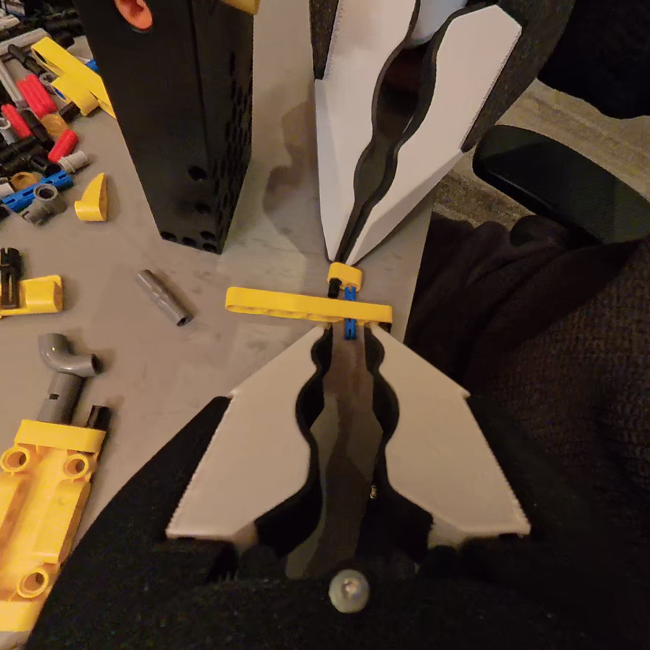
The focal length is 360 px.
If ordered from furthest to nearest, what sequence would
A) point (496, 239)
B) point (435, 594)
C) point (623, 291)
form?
point (496, 239) > point (623, 291) > point (435, 594)

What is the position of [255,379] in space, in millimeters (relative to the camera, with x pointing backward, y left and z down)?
(-102, 19, 16)

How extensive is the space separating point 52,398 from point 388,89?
0.227m

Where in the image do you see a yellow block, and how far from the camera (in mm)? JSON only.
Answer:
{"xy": [28, 522], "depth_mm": 111}

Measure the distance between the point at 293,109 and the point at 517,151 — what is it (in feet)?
0.877

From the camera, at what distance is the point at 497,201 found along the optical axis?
1245mm

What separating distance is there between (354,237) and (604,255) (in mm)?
202

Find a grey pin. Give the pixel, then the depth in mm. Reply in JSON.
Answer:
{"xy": [163, 296], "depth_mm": 142}

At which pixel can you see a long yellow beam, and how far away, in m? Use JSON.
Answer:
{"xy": [295, 303], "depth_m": 0.151}

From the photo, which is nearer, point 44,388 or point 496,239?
point 44,388

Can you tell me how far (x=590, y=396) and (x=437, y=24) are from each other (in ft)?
0.547

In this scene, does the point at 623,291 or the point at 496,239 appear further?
the point at 496,239

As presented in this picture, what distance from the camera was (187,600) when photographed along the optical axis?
0.048 meters

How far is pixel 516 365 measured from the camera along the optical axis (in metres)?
0.183

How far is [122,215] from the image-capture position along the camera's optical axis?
0.159 meters

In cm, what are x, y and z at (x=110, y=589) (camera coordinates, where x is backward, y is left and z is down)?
(-5.4, 3.3, 4.1)

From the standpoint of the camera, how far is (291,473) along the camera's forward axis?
7.2 centimetres

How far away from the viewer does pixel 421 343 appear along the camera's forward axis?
0.267m

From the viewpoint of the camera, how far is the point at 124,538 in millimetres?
61

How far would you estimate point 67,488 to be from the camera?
11.2 cm

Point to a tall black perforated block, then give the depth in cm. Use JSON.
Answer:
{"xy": [175, 122], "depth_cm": 10.4}
